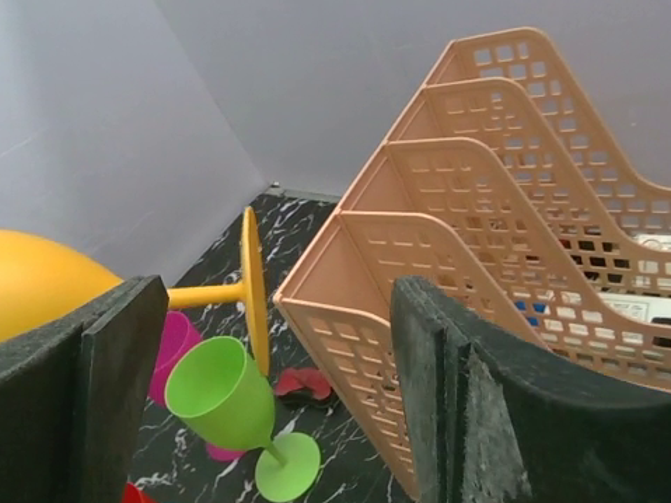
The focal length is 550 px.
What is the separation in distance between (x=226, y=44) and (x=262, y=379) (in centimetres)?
55.5

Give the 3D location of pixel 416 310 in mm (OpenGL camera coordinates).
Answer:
(17, -12, -120)

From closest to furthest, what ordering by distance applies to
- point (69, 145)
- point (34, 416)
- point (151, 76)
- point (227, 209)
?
point (34, 416) → point (69, 145) → point (151, 76) → point (227, 209)

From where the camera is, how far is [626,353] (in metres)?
0.471

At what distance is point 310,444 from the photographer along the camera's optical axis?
1.919 feet

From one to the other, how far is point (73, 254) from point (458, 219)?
299 mm

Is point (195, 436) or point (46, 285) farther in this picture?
point (195, 436)

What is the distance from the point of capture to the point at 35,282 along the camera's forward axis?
213 millimetres

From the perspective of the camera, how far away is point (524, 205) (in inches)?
15.86

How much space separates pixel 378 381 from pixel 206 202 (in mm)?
693

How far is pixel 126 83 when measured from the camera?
83.1 centimetres

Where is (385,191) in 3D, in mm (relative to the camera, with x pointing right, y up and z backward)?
(38, 47, -427)

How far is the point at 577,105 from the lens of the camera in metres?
0.502

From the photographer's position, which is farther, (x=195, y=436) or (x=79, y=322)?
(x=195, y=436)

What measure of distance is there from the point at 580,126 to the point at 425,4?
0.701ft

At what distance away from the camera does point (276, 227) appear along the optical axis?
91.6cm

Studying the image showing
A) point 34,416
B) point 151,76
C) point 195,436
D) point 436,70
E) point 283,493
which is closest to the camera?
point 34,416

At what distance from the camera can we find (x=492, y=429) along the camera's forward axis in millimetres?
79

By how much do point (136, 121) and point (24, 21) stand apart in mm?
208

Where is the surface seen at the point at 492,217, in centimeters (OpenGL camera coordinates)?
(11.9, 2.6, -42.9)

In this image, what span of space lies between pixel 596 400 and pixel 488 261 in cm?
41.8

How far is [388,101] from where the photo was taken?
72.3 centimetres

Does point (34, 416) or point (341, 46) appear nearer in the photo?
point (34, 416)
